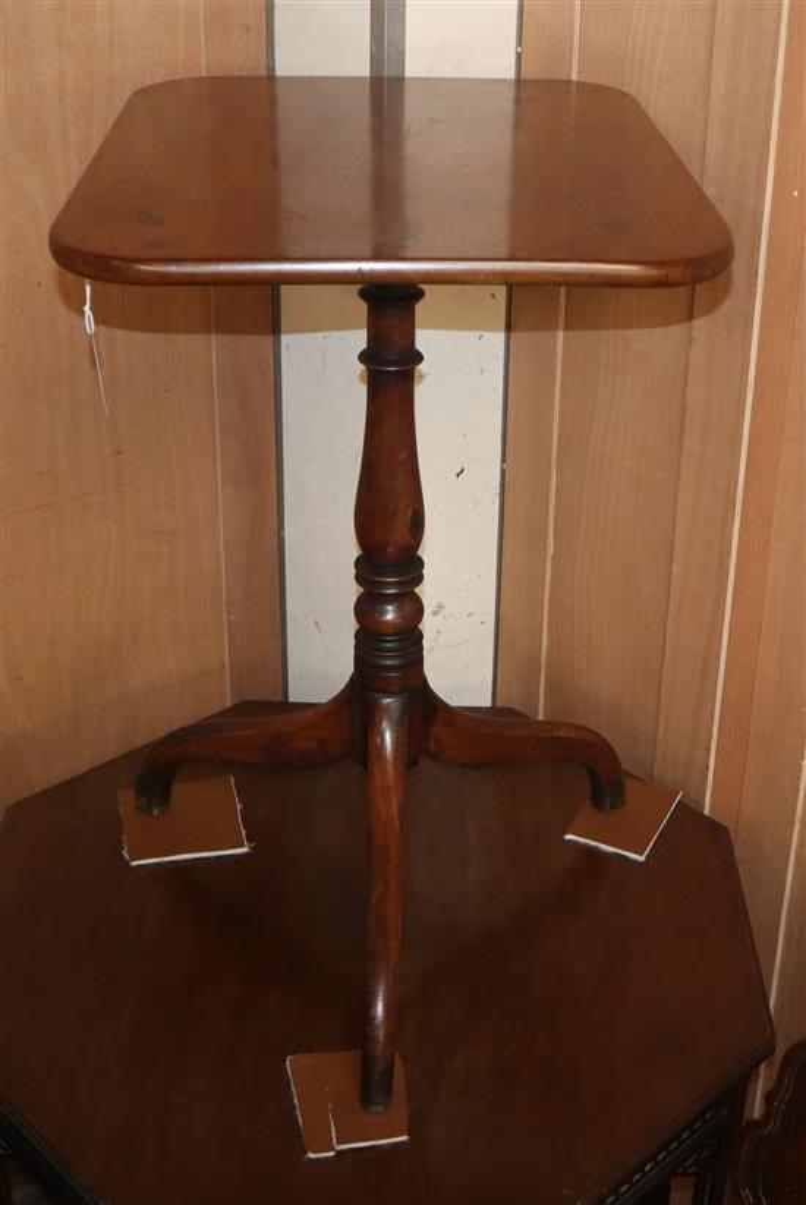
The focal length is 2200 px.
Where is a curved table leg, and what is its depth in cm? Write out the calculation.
Position in the image: (384, 892)
Opposite edges: (378, 1111), (390, 695)
Span in pixels = √((390 - 378)² + (1111 - 695)²) = 416 px
True span ≈ 32.5 cm
Depth = focal length × true span / span in pixels = 2200 × 32.5 / 416 = 171.9 cm
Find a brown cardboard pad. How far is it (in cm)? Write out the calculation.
Position in the image: (185, 823)
Opposite edges: (123, 836), (239, 811)
Span in pixels = √((239 - 123)² + (836 - 811)²) = 119 px
True span ≈ 10.8 cm
Depth = focal length × true span / span in pixels = 2200 × 10.8 / 119 = 199.7 cm
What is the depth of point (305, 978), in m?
1.820
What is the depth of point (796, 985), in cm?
203.7
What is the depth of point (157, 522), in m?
2.166
